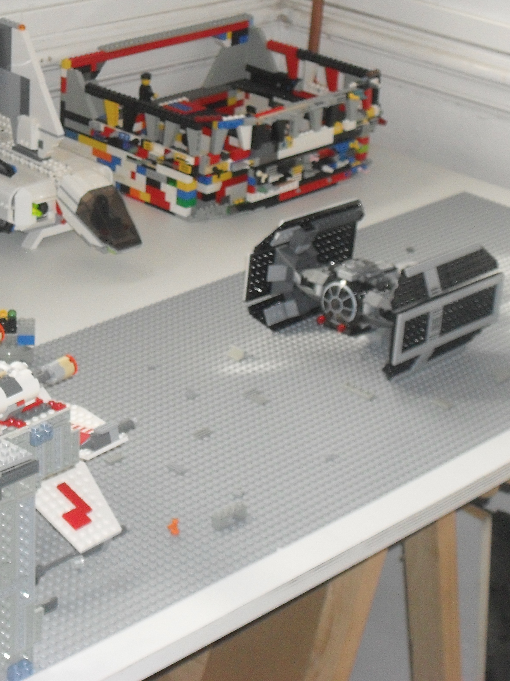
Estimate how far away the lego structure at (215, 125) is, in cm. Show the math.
Opposite edges: (66, 135), (376, 70)
Real span ~ 38.3 cm
Span in the image = sqrt((376 - 66)**2 + (135 - 70)**2) = 317 px
Focal length ~ 1750 px
Distance from the camera = focal length * real span / span in the image = 1750 * 38.3 / 317 = 211.4 cm
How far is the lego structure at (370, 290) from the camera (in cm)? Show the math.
Opposite edges: (257, 244), (486, 327)
Real span ~ 23.2 cm
Span in the image = sqrt((486 - 257)**2 + (327 - 244)**2) = 244 px
Distance from the camera = focal length * real span / span in the image = 1750 * 23.2 / 244 = 166.4 cm
